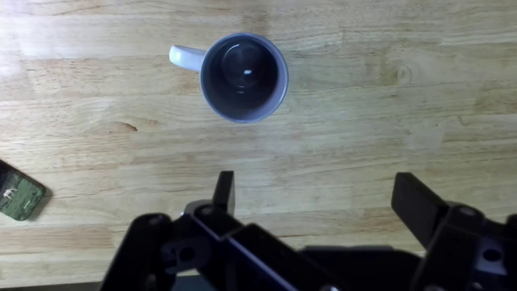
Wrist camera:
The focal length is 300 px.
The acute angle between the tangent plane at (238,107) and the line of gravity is 2°.
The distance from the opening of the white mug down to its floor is 125 mm.
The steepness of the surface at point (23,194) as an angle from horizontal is 2°.
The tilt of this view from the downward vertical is 22°.
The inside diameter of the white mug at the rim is 77 mm.
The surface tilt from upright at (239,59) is 88°.
